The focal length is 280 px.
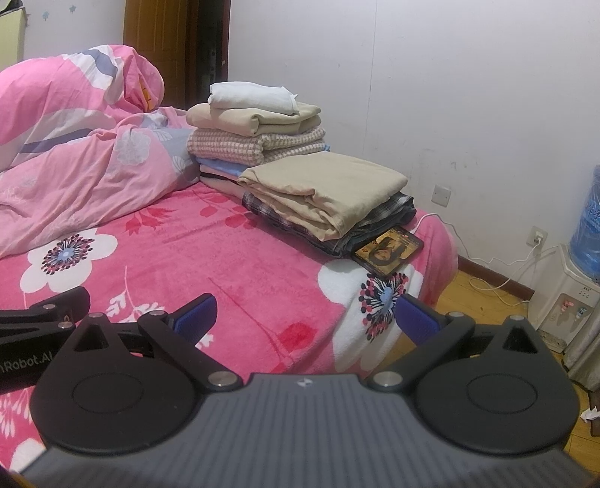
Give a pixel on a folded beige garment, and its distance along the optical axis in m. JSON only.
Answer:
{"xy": [326, 192], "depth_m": 0.403}

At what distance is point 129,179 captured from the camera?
57.9 centimetres

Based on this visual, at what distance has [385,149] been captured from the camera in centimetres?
133.6

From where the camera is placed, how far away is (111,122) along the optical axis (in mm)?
611

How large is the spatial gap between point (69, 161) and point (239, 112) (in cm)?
45.9

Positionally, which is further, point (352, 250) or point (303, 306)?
point (352, 250)

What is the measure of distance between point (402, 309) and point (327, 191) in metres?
0.300

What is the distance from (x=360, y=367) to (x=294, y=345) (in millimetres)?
133

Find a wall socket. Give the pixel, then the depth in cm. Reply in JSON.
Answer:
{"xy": [536, 238], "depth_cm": 94.4}

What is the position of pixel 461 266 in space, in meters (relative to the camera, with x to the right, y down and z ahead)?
(0.787, 0.176, 1.244)

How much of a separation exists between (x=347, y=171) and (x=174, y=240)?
34.6 cm

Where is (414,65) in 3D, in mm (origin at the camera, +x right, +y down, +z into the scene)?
(505, -763, 1058)

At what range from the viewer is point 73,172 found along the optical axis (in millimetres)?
495

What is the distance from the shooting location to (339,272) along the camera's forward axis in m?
0.424

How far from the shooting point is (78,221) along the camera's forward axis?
474mm

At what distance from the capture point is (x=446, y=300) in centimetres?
108.6

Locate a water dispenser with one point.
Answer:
[578,293]

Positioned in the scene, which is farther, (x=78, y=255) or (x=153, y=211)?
(x=153, y=211)

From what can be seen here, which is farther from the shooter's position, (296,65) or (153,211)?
(296,65)

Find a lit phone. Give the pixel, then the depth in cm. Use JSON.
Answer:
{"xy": [388, 250], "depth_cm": 48.2}

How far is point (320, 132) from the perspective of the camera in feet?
2.084

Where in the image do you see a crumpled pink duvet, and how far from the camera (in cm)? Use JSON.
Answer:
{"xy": [75, 150], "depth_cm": 50.6}
